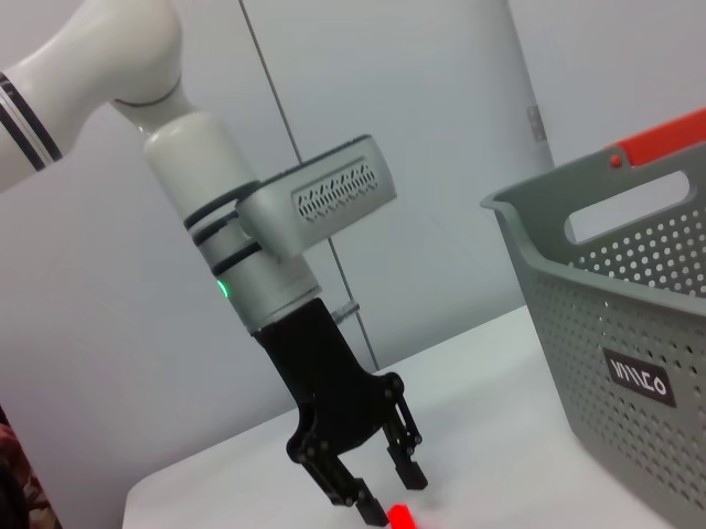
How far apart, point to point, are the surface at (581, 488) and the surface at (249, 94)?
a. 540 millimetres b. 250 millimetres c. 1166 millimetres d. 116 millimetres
a
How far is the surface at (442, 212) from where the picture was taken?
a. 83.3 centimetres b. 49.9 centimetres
a
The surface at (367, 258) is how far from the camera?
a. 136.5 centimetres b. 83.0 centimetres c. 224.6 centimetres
b
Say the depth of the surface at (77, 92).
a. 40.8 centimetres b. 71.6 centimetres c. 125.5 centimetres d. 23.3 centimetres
a
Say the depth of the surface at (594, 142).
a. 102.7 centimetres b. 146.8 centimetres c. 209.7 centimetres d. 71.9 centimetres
d
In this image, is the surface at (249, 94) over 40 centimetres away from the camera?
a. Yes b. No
a
